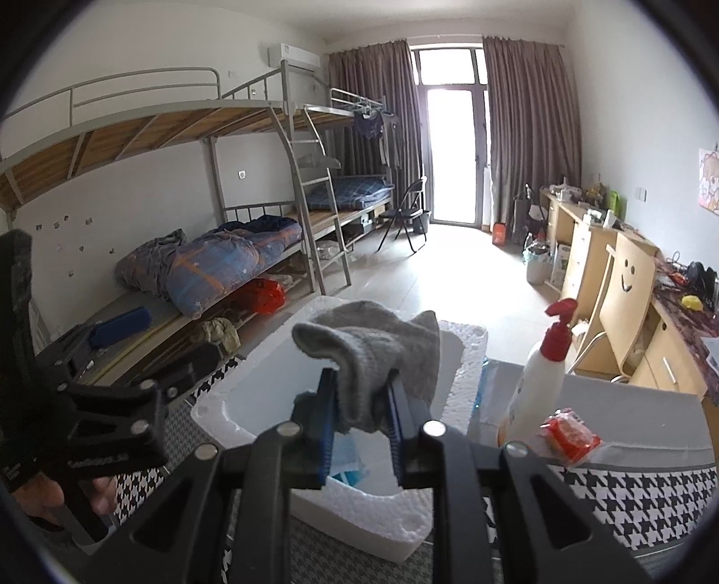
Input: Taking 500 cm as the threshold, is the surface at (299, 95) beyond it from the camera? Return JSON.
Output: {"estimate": false}
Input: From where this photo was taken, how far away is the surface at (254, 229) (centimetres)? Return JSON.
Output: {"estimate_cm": 185.7}
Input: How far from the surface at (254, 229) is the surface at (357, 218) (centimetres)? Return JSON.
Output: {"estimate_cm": 142.6}
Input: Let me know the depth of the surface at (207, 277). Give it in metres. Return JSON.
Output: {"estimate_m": 1.124}
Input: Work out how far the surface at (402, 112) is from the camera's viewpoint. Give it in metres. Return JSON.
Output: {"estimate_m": 2.854}
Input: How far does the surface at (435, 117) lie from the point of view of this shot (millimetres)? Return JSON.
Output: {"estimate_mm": 2895}
